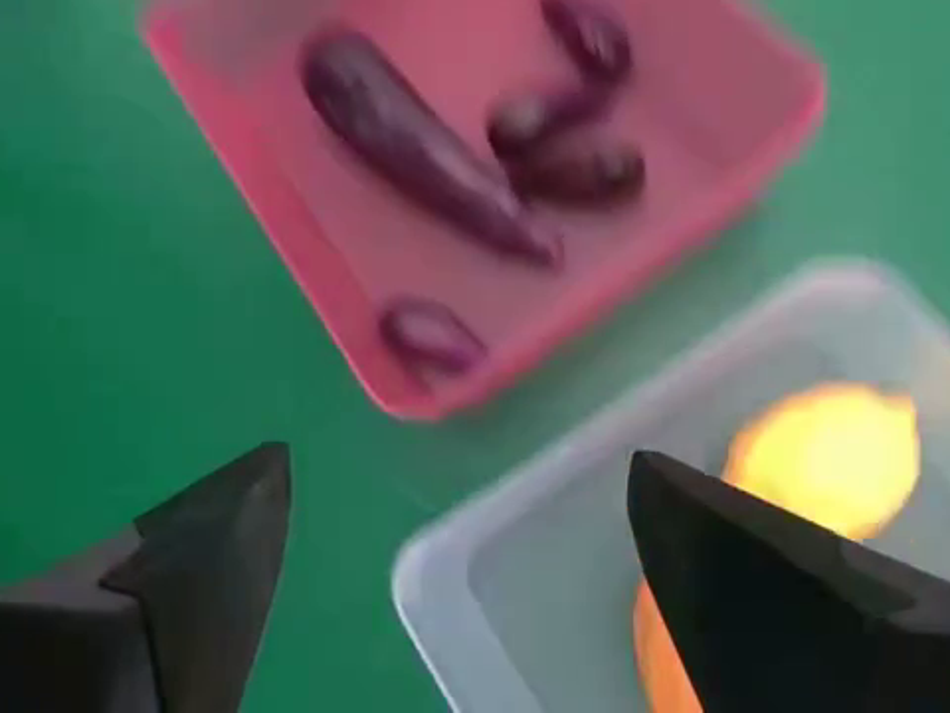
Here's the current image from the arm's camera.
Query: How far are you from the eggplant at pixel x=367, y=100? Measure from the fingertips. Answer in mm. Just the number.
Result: 234
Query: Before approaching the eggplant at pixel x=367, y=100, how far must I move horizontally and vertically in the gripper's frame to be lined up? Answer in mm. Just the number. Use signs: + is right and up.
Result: [-29, 65]
